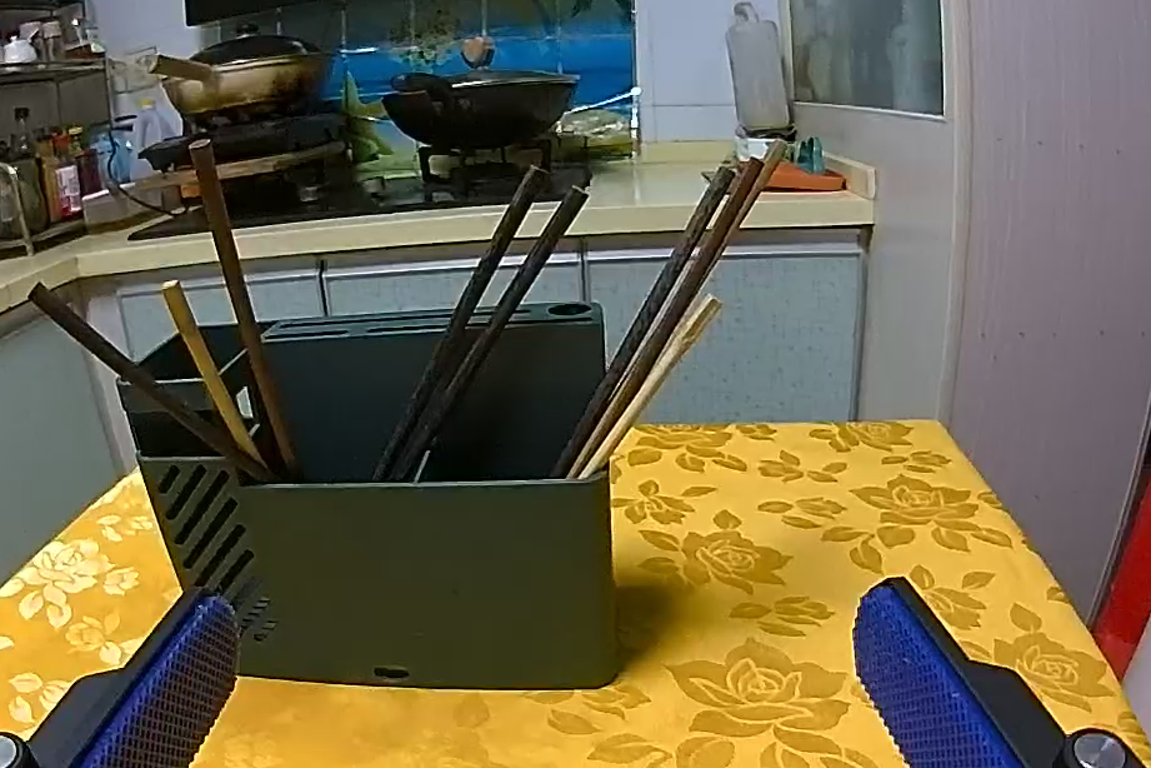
Suppose a fan blew on the spice rack at (63,88) from the side that faces the centre of the picture. Which way would it get pushed, right or left? Return JSON. -> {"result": "left"}
For someone standing in front of the camera and facing it, is the spice rack at (63,88) to their left or right? Return JSON. -> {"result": "right"}
